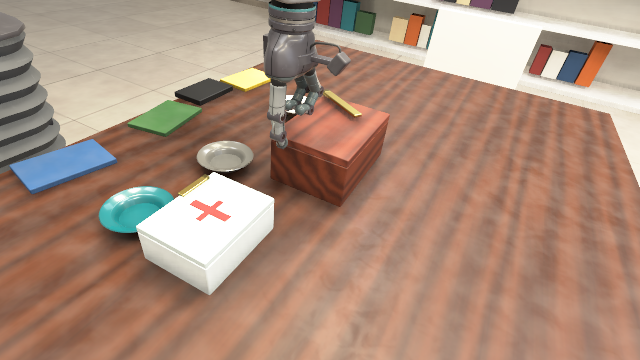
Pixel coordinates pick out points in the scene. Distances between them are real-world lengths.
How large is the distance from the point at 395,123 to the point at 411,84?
0.29 m

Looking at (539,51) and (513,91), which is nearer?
(513,91)

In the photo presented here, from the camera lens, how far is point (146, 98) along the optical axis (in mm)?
2483

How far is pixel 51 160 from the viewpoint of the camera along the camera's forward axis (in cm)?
59.5

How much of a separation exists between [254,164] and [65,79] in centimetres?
270.3

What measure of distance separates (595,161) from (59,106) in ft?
9.08

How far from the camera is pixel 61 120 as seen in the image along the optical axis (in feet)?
7.02

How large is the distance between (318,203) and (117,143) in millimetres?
406

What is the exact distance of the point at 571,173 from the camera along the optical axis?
2.465 ft

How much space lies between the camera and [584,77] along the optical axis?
3.43m

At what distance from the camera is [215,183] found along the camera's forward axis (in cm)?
51.0

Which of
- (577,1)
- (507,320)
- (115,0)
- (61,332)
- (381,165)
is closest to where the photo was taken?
(61,332)

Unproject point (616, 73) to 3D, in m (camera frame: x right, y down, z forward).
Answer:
(3.030, -1.089, 3.605)

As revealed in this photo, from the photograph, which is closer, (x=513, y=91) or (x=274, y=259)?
(x=274, y=259)

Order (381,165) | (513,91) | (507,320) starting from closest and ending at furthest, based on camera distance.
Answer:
(507,320) < (381,165) < (513,91)

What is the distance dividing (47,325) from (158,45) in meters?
3.57

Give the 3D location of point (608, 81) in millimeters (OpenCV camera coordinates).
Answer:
(3000, -1024, 3668)

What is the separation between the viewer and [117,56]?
3059mm

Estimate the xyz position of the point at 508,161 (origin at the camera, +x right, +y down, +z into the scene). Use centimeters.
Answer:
(40.9, -4.0, 76.5)

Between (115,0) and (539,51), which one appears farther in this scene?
(115,0)

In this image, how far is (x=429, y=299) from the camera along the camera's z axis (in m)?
0.46

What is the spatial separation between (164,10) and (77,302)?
494.6 centimetres

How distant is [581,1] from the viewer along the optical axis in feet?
11.34
